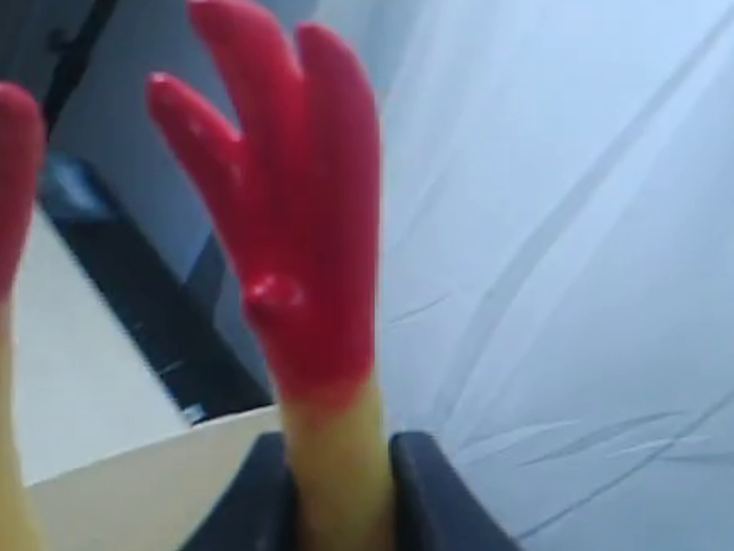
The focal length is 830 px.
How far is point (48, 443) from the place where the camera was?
0.550 metres

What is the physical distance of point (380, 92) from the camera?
76.7 cm

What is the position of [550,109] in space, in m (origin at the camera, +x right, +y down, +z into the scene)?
(0.136, -0.124, 0.627)

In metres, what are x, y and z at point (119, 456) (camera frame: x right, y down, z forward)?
(-0.113, 0.083, 0.381)

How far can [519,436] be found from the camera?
64.9 centimetres

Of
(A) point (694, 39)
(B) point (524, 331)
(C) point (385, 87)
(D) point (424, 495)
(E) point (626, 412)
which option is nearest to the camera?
(D) point (424, 495)

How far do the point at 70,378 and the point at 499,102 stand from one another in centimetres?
38.8

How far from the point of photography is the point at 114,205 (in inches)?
46.92

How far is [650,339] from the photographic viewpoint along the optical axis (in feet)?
1.882

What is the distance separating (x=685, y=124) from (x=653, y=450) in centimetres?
21.9

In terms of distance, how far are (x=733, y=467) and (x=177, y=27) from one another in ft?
2.840

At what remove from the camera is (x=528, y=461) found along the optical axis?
0.643 m

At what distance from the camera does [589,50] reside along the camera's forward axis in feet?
1.978

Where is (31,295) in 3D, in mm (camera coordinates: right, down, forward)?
(-266, 16, 658)

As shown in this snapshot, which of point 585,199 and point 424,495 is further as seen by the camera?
point 585,199

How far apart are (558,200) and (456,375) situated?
0.553 ft

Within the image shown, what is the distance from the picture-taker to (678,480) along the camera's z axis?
1.857ft

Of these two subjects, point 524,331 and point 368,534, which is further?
point 524,331

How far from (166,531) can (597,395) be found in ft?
1.034

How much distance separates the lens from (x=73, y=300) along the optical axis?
2.228ft

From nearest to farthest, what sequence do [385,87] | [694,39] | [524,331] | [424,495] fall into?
[424,495]
[694,39]
[524,331]
[385,87]

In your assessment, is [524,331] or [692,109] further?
[524,331]
